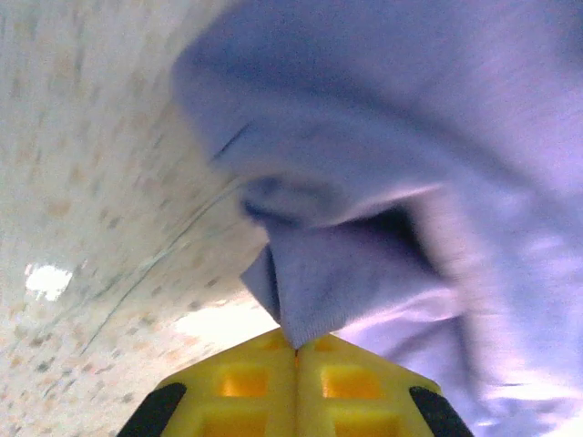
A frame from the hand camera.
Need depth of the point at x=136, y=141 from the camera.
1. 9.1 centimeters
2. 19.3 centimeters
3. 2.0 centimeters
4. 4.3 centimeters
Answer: 1.
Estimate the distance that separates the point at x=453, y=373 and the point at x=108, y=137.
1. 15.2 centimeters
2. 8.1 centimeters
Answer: 1.
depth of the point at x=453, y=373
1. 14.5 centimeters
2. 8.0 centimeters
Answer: 1.
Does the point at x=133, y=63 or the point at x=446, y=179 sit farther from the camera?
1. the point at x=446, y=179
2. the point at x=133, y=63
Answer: 1.
